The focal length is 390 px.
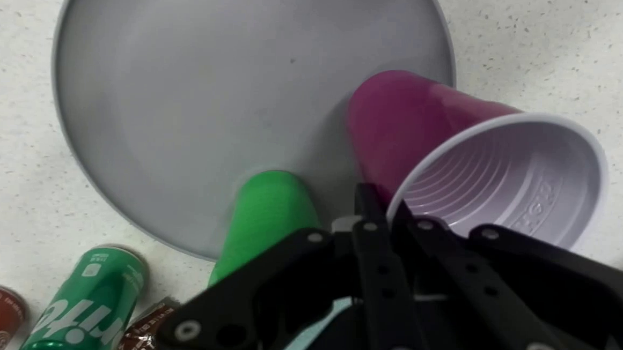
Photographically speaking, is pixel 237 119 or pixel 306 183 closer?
pixel 237 119

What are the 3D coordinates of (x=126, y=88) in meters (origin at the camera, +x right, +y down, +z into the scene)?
(-0.123, -0.058, 0.257)

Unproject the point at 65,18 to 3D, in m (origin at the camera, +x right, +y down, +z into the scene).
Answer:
(-0.143, -0.091, 0.223)

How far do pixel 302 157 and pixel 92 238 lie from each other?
190 mm

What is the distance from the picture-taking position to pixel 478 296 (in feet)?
0.284

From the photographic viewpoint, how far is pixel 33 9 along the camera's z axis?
233 millimetres

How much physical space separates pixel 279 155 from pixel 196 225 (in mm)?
93

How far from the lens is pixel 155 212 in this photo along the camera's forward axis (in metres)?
0.305

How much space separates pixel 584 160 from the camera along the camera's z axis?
150mm

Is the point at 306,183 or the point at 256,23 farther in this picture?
the point at 306,183

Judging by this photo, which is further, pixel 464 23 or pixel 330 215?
pixel 330 215

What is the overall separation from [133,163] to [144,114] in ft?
0.132

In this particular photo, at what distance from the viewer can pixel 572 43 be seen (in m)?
0.273

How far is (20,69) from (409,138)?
253 millimetres

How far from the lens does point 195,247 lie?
32.3 centimetres

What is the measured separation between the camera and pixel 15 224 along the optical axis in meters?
0.311

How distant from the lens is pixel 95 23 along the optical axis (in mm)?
231

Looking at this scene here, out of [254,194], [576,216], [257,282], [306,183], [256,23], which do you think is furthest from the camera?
[306,183]

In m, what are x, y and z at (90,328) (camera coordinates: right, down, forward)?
(-0.148, 0.103, 0.262)

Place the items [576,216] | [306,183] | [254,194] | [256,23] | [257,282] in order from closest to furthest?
1. [257,282]
2. [576,216]
3. [256,23]
4. [254,194]
5. [306,183]

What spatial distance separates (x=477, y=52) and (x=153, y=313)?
0.344 meters

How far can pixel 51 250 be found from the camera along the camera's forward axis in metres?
0.326

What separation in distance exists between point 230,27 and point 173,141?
0.091m
